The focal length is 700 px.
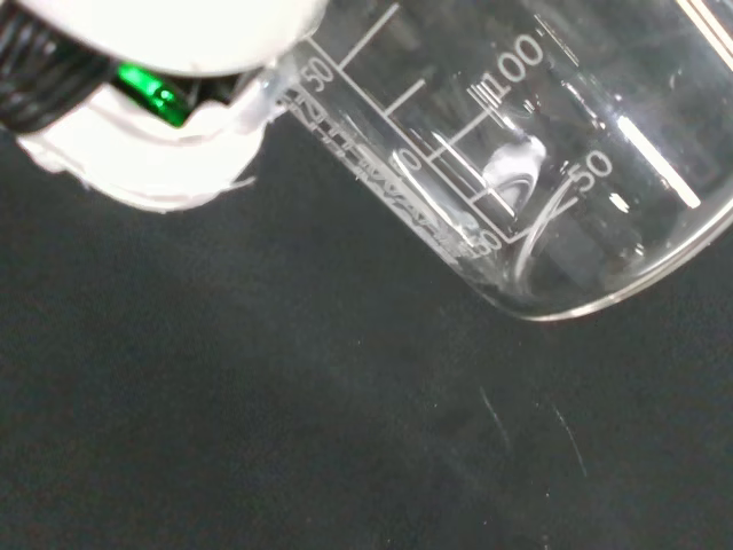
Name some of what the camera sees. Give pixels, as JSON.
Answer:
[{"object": "held beaker", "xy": [515, 149]}]

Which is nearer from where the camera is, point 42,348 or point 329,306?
point 42,348

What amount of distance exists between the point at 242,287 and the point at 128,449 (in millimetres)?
64

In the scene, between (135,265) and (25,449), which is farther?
(135,265)

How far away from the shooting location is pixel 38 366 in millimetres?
210

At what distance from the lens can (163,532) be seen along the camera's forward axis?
216 millimetres

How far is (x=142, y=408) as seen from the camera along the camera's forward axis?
0.724 feet

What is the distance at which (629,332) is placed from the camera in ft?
1.071

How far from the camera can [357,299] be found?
264 mm

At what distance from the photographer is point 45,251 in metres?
0.217

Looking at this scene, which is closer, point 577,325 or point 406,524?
point 406,524

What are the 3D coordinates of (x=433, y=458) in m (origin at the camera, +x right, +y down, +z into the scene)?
(0.024, 0.069, 0.265)

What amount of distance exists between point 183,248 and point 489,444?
0.140 metres

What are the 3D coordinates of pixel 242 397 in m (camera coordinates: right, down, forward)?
(-0.043, 0.041, 0.236)

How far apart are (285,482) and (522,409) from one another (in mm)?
106

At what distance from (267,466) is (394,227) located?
104 mm

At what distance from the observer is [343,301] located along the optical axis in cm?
26.1

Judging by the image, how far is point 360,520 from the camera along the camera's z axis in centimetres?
24.6
